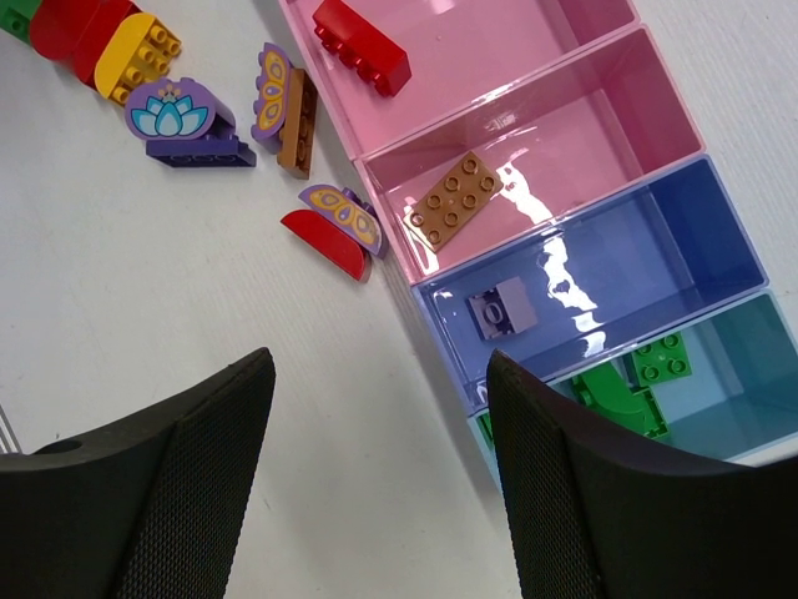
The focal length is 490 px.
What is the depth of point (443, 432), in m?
0.332
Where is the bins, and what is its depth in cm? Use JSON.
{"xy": [574, 124], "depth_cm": 31.8}
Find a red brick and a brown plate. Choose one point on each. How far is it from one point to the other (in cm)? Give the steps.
Red brick: at (359, 46), depth ≈ 30.1 cm
Brown plate: at (456, 199), depth ≈ 31.8 cm
Gap in the image plane ≈ 11.0 cm
Depth gap = 31.8 − 30.1 = 1.7 cm
Straight-line distance = √(gap in the image plane² + depth gap²) = √(11.0² + 1.7²) = 11.1 cm
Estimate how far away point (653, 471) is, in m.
0.062
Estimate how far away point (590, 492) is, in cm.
7.1
